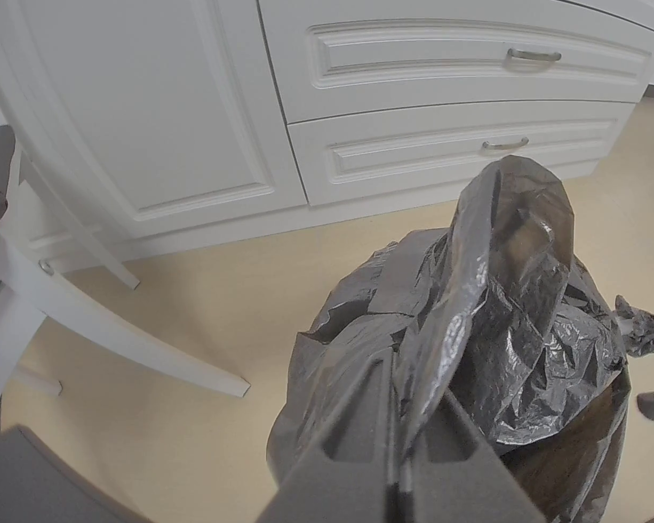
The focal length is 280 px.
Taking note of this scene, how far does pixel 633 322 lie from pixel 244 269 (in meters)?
0.70

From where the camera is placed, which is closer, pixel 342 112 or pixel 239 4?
pixel 239 4

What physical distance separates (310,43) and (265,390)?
51.3cm

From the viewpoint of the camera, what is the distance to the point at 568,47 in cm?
24.8

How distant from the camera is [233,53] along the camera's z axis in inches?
11.37

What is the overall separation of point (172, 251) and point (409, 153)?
0.57m

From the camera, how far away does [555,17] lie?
21.3cm

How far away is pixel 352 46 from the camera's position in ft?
0.94

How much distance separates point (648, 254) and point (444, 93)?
0.67 metres

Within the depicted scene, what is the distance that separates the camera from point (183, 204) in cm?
50.7

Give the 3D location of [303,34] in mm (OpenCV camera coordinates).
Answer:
(-43, -271, 273)

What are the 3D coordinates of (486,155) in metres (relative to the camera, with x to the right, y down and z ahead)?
(0.314, -0.208, 0.462)

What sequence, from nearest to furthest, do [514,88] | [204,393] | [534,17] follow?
[534,17] < [514,88] < [204,393]

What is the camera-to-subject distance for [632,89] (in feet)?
0.93

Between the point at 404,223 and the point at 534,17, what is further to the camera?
the point at 404,223

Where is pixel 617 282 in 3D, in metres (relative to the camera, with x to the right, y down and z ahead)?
(0.610, 0.078, 0.389)

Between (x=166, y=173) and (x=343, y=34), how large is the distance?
358 mm

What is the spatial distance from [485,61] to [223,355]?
65.5 cm

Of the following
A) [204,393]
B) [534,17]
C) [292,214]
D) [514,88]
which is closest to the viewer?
[534,17]

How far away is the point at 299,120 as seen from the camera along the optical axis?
1.243 feet

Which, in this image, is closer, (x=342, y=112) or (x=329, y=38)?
(x=329, y=38)

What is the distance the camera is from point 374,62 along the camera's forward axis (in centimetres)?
30.6

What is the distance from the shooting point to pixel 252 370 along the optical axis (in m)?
0.48
